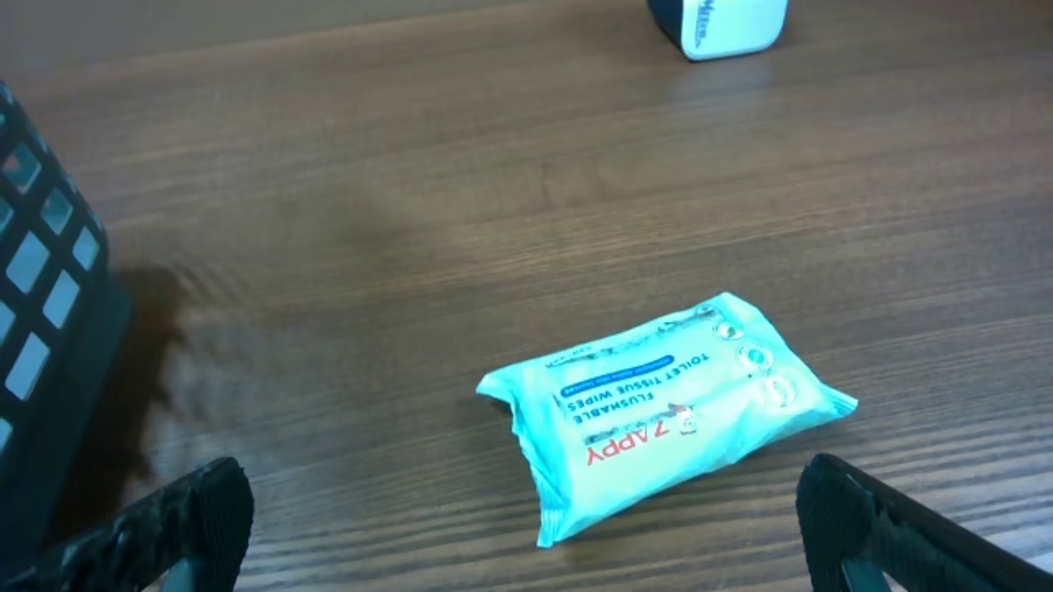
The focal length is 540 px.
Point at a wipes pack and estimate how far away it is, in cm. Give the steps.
Location: (649, 405)
Endpoints: (526, 456), (784, 343)
Size in pixels = sqrt((784 - 526)**2 + (456 - 343)**2) = 282 px
True size ~ 11.5 cm
Depth = focal length * true size / size in pixels = 540 * 11.5 / 282 = 22.0 cm
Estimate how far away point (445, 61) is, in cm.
47.7
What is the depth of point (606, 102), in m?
0.413
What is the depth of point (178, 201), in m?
0.370
